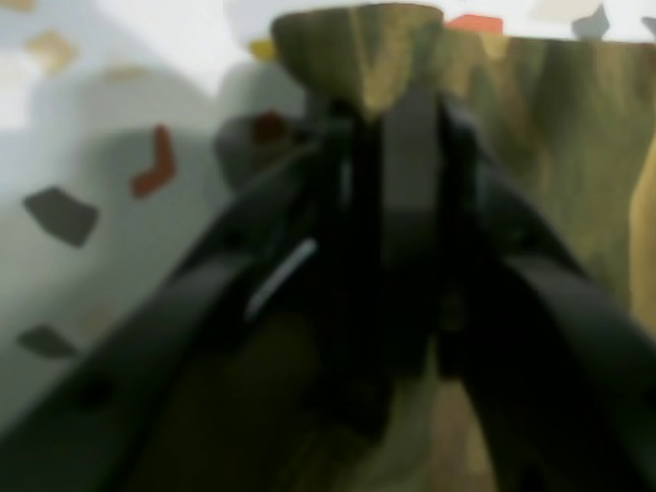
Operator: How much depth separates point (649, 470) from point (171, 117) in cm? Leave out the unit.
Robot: 6.7
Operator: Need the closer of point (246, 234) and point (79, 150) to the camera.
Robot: point (246, 234)
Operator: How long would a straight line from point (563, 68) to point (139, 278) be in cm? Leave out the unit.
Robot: 10.0
